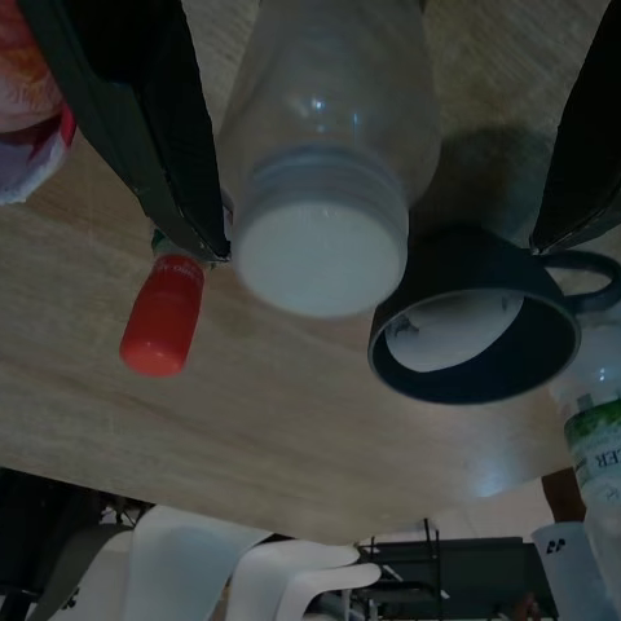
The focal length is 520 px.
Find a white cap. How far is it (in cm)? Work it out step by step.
Location: (320, 220)
Edge pixels: (233, 232), (406, 232)
Apparent size = 406 − 233 = 173 px
Real size ≈ 3.5 cm
Depth = focal length × real size ÷ apparent size = 520 × 3.5 ÷ 173 = 10.5 cm
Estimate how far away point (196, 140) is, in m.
0.085
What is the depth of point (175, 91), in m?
0.074
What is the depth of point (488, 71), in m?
0.201
